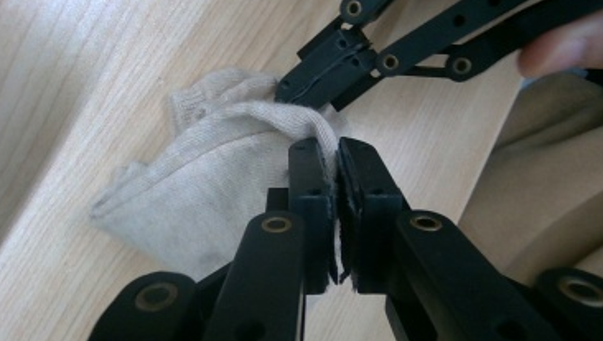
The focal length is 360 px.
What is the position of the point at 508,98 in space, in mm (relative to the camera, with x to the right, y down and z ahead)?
(113, -40, 194)

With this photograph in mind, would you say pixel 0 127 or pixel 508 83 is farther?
pixel 508 83

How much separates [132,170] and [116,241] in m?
0.030

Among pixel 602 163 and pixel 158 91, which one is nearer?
pixel 158 91

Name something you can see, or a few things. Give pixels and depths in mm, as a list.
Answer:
- sock (203, 182): 126 mm

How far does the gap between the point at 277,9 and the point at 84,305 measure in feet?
0.482

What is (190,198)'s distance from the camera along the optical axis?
0.126 meters

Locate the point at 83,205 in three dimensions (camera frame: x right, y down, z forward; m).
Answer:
(-0.085, 0.014, 0.139)

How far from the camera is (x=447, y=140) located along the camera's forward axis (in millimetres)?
184

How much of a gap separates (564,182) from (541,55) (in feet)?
0.449

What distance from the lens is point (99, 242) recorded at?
141 mm

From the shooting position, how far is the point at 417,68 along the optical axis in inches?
4.87

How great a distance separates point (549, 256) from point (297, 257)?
195 millimetres

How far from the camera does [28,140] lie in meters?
0.134

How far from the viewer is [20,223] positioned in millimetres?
133

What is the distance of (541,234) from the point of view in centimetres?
19.8

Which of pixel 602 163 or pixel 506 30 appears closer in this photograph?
pixel 506 30

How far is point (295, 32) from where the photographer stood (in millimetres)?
162
